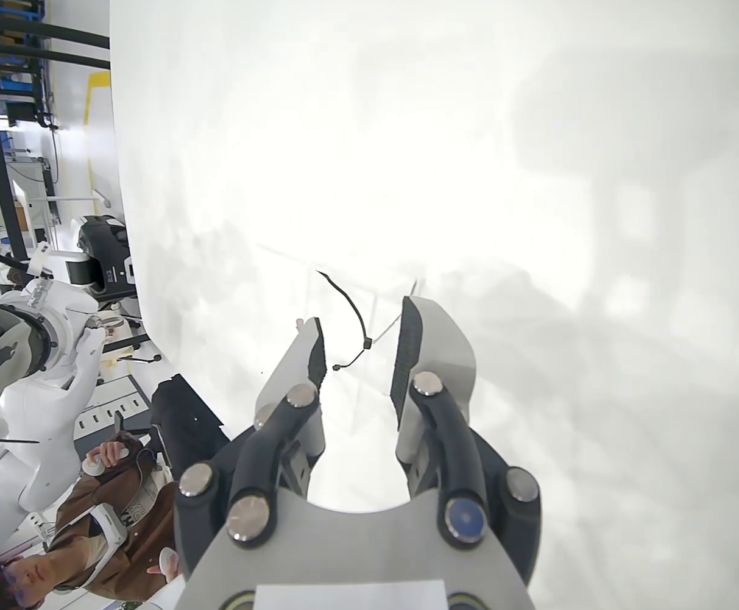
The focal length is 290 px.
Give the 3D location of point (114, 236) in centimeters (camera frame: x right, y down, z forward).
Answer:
(-170.4, -44.9, 187.2)

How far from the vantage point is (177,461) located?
870 millimetres

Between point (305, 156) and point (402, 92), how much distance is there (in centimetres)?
7.9

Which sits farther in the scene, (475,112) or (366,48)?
(366,48)

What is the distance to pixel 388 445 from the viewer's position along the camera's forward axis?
21.0 cm

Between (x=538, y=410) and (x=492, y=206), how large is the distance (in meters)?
0.099

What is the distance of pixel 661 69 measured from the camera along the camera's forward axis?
0.278ft

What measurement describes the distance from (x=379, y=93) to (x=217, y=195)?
0.633 feet

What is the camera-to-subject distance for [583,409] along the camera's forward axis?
0.127m

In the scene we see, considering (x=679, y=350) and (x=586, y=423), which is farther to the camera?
(x=586, y=423)

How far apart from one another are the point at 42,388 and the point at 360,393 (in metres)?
0.389

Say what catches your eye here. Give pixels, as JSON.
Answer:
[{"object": "zip tie", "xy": [346, 297]}]

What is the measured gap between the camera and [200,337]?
14.75 inches

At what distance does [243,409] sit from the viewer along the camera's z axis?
1.135 feet

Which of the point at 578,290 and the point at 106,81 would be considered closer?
the point at 578,290

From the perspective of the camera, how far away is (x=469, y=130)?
0.128 metres

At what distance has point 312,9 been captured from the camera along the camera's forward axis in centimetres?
16.4

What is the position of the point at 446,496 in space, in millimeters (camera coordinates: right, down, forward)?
(16, 40, 60)
